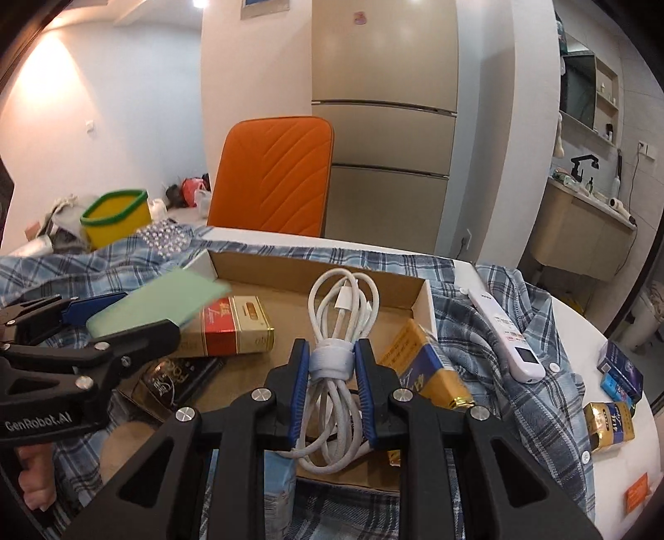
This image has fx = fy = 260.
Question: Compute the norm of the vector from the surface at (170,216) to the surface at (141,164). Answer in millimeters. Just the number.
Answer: 725

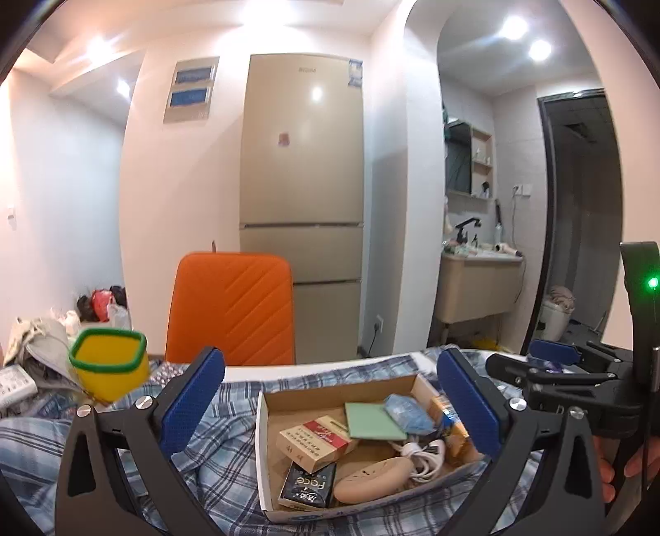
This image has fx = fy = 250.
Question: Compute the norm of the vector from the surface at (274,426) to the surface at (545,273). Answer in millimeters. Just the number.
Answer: 2068

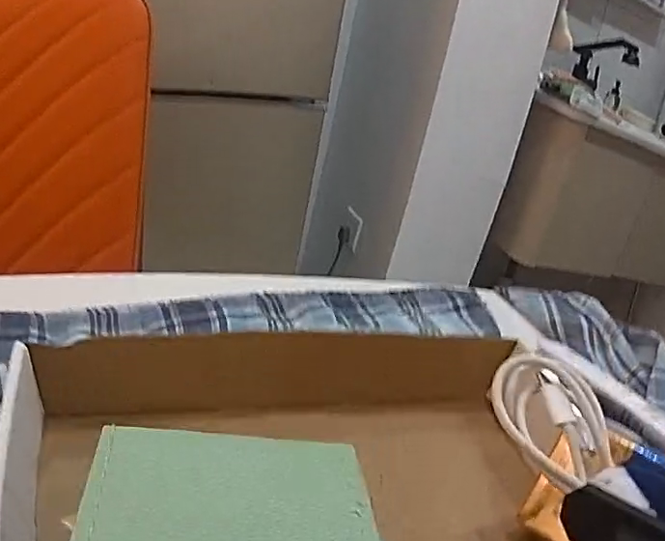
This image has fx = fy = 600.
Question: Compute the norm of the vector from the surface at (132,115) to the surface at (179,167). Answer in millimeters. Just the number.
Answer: 518

